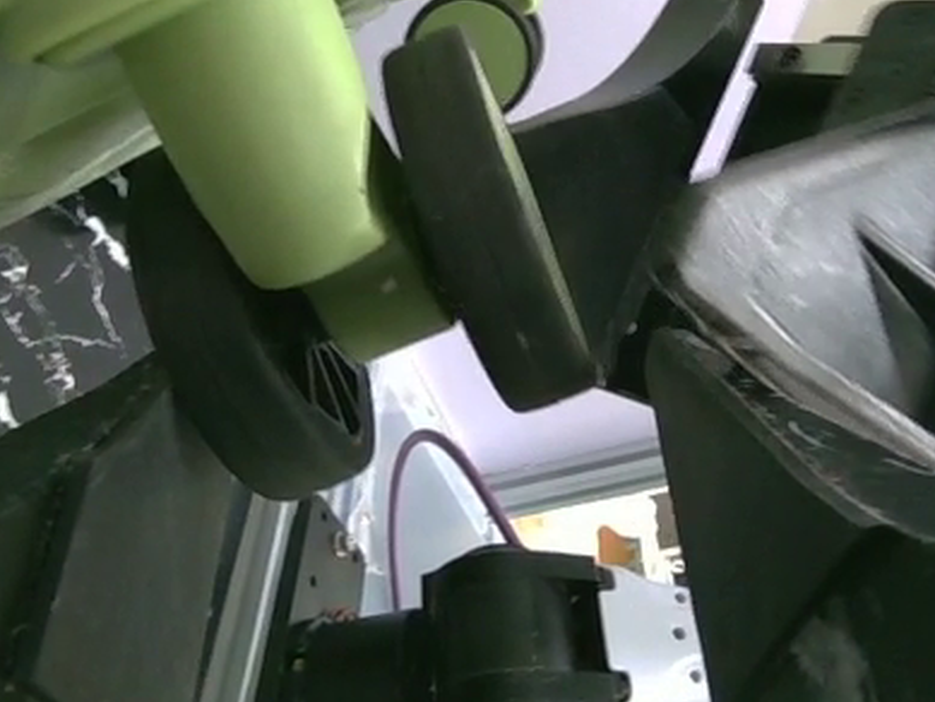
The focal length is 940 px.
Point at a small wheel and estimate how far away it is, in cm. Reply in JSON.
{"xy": [277, 397], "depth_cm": 10.6}
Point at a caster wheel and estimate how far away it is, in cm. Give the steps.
Location: (484, 234)
Opposite edges: (424, 243), (534, 202)
Apparent size = sqrt((534 - 424)**2 + (243 - 202)**2) = 117 px
Actual size ~ 1.3 cm
Depth = focal length * actual size / apparent size = 940 * 1.3 / 117 = 10.4 cm
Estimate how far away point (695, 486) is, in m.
0.121
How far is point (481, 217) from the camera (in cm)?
10.5
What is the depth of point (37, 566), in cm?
7.0
